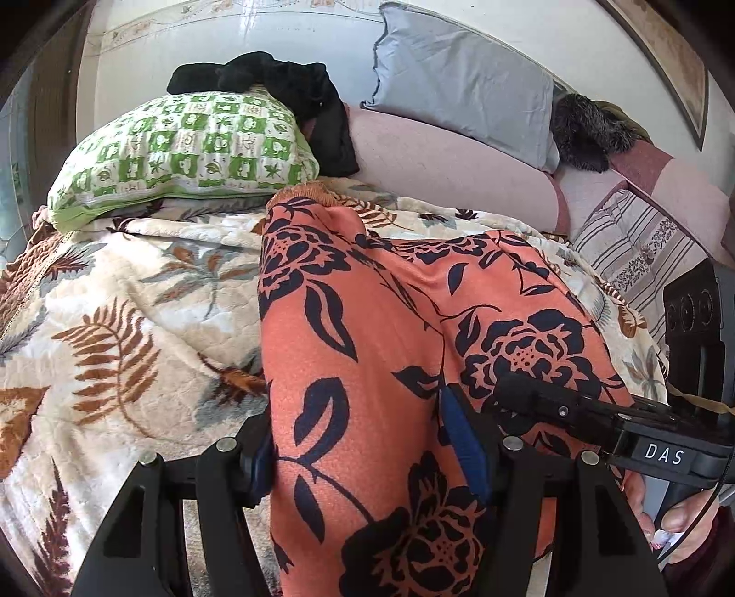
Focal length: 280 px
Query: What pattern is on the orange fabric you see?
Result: It has dark flowers and leaves on curving stems.
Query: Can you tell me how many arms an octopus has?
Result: An octopus has eight arms.
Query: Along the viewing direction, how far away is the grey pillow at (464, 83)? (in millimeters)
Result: 521
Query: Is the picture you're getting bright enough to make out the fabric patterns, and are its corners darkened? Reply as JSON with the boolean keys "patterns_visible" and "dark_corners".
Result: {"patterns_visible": true, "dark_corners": true}
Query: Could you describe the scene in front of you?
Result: I'm looking at an orange cloth with dark flowers, held up by or lying near my black gripper over a cream blanket with a leaf pattern. Behind it are several pillows and cushions, along with some dark fabric, against a pale wall. Part of a person's hand shows at the right, near a black device.
